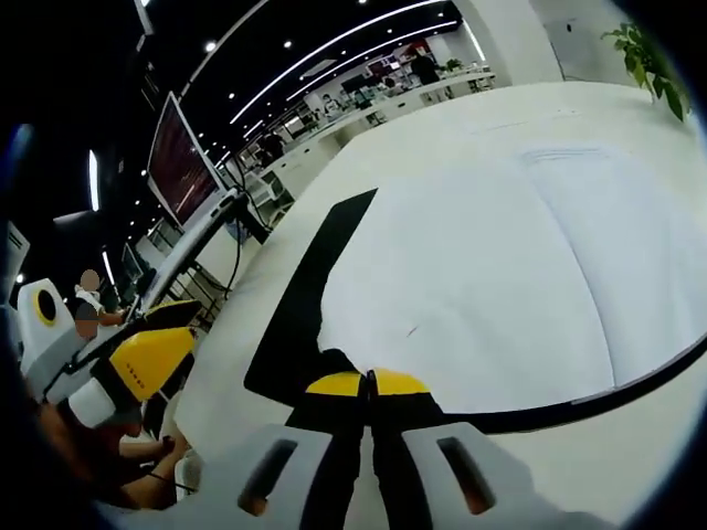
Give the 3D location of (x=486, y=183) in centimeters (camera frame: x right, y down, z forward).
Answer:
(13.2, -9.3, 21.1)

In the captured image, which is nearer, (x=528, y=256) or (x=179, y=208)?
(x=528, y=256)

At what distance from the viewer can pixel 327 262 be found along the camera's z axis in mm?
273

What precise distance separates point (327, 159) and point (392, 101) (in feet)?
3.122

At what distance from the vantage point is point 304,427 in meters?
0.062

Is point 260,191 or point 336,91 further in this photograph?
point 336,91

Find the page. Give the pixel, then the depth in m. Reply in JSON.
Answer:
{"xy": [464, 288], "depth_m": 0.147}

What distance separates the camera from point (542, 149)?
0.196 meters

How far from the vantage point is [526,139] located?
0.249m

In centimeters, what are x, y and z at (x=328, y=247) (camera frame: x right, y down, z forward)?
(-4.4, -3.0, 29.8)

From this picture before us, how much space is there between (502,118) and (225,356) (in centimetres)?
64.8

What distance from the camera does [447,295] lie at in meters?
0.152

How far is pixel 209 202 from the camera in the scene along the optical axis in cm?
36.0

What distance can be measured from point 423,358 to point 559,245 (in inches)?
4.83

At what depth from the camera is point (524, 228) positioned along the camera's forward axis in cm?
14.8

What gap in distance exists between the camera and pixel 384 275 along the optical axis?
0.659 ft

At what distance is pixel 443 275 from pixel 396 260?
5.3 cm
